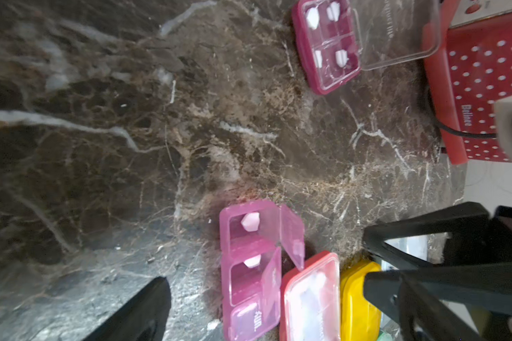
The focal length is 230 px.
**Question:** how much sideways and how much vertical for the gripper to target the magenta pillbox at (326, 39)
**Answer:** For the TCP to aim directly at the magenta pillbox at (326, 39), the required in-plane correction is 3.8 centimeters right and 8.6 centimeters up.

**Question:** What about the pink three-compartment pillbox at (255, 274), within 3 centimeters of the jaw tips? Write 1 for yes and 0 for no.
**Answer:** 0

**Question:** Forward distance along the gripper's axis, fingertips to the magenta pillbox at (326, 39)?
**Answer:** The remaining forward travel before the fingers are even with the magenta pillbox at (326, 39) is 15.7 centimeters.

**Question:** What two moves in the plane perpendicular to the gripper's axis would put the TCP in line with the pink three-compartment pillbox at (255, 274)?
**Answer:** The alignment correction needed for the pink three-compartment pillbox at (255, 274) in the gripper frame is 1.9 centimeters left and 5.1 centimeters down.

